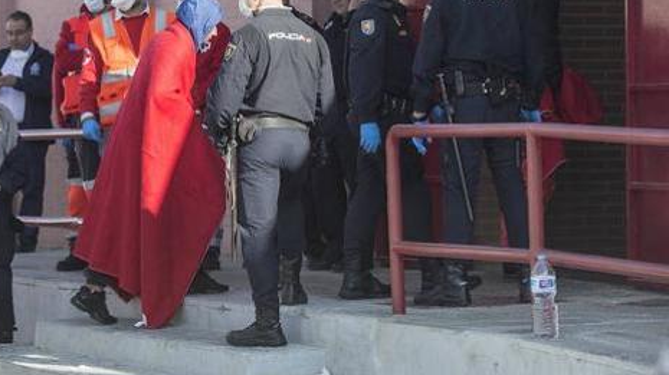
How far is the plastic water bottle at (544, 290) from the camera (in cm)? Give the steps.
Opposite edges: (541, 253), (546, 337)
Real size ≈ 37.2 cm
Size in the image = √((546 - 541)² + (337 - 253)²) = 84 px
Focal length ≈ 1940 px
Distance from the camera = focal length · real size / size in the image = 1940 · 37.2 / 84 = 859.1 cm
